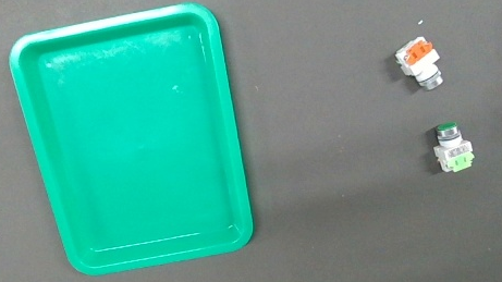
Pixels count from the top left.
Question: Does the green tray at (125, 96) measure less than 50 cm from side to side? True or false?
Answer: True.

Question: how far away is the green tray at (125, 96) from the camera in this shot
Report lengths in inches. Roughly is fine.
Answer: About 22 in.

